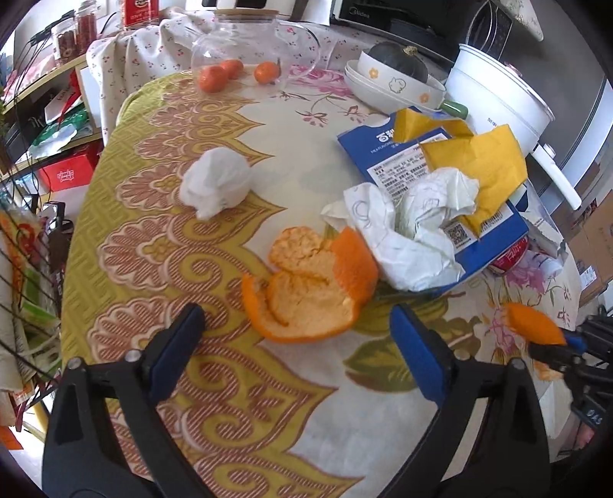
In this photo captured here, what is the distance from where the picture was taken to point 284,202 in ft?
0.55

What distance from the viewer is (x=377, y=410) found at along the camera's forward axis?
0.10 metres

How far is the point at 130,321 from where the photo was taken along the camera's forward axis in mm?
103

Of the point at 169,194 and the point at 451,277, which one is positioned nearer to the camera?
the point at 451,277

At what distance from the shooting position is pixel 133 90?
0.30 m

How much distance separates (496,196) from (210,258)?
18.1 centimetres

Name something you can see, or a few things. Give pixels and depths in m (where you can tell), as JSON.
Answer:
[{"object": "large opened orange peel", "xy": [310, 291], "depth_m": 0.112}, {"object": "wire rack", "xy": [27, 268]}, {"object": "squash", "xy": [404, 60], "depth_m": 0.232}, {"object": "blue carton", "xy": [387, 144], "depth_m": 0.176}, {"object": "white cooker pot", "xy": [498, 100]}, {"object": "yellow wrapper", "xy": [479, 159], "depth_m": 0.111}]

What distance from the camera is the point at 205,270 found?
5.09 inches

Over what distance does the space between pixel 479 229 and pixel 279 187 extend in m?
0.14

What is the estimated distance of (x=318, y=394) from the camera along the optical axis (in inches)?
4.00

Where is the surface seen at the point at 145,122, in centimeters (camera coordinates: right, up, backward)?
(-17.6, 14.0, -20.8)

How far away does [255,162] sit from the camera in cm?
18.8

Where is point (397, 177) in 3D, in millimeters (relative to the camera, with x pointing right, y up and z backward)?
(76, 48, -161)

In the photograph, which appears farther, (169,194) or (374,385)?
(169,194)

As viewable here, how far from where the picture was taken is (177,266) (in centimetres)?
12.7

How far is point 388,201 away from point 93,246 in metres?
0.19

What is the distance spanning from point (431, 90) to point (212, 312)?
0.37 m

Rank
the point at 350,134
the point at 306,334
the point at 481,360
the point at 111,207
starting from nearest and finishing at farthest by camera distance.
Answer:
the point at 306,334, the point at 481,360, the point at 111,207, the point at 350,134
